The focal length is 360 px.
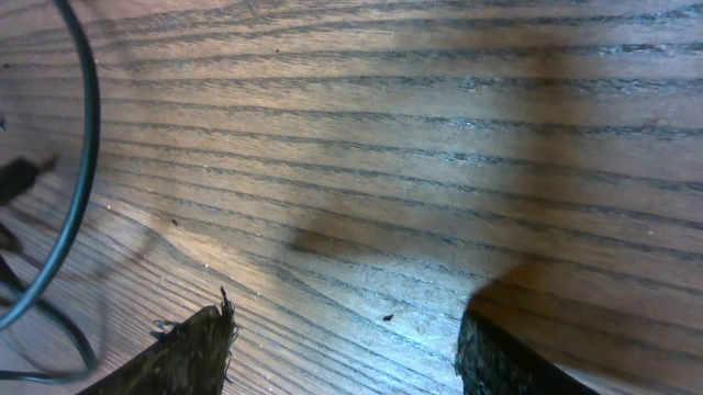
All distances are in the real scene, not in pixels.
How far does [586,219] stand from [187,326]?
0.091 meters

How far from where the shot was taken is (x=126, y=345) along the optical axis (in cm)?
17.1

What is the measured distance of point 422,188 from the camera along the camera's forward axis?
93 millimetres

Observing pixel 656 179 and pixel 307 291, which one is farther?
pixel 307 291

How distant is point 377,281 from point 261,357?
0.062 m

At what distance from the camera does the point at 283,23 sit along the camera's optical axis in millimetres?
97

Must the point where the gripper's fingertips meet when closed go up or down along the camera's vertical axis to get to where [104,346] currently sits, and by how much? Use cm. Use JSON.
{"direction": "down", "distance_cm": 4.2}

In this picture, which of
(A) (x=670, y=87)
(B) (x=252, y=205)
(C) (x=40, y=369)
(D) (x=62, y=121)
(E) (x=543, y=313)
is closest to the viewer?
(A) (x=670, y=87)

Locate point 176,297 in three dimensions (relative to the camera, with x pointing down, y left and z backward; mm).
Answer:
(42, 71, -146)

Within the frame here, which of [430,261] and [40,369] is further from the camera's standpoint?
[40,369]

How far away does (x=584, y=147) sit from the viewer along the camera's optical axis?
76 mm

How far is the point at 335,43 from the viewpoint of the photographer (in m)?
0.092

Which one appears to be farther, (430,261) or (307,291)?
(307,291)

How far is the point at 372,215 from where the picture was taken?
101 mm

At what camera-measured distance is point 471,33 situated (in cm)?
7.9

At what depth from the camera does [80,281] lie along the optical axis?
0.174 m

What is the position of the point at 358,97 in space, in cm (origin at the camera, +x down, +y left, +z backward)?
(-2.6, -0.3, -9.4)

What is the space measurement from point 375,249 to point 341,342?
37mm

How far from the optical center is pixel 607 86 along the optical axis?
0.072 meters

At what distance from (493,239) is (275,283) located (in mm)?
72

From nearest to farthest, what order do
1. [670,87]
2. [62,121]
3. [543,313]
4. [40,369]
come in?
[670,87] → [543,313] → [62,121] → [40,369]

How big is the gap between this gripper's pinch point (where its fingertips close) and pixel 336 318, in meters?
0.022

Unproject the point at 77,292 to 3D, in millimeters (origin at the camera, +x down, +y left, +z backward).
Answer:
(49, 136, -177)

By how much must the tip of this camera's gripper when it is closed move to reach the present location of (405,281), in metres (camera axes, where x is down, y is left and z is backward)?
(-0.010, -0.017, -0.007)

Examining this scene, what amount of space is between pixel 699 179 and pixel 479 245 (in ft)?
0.146

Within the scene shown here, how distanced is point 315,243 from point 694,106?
3.68 inches

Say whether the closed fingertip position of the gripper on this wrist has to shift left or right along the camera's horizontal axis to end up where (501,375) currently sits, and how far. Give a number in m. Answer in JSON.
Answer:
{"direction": "right", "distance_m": 0.031}
